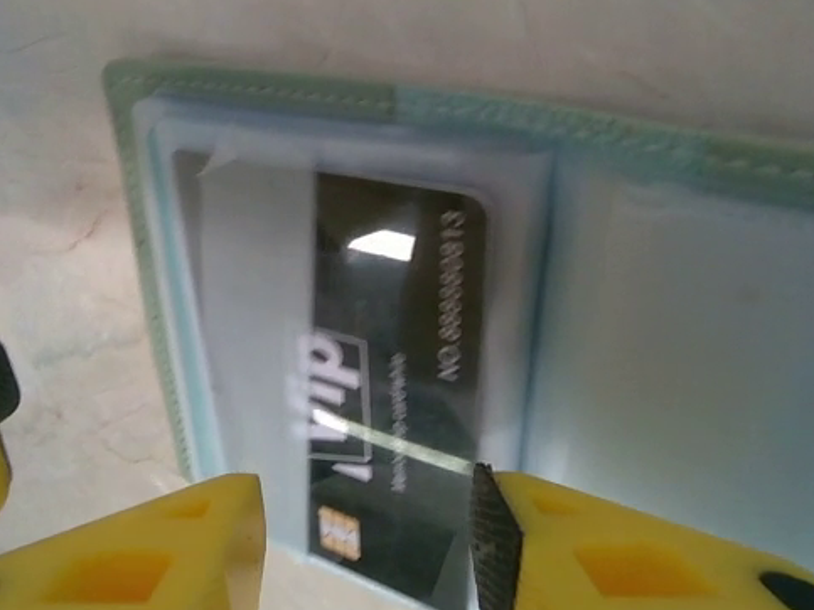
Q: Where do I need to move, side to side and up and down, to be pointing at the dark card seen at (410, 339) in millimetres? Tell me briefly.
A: Roughly 6 mm right and 18 mm up.
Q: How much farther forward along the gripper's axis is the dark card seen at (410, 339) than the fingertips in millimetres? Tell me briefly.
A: Around 16 mm forward.
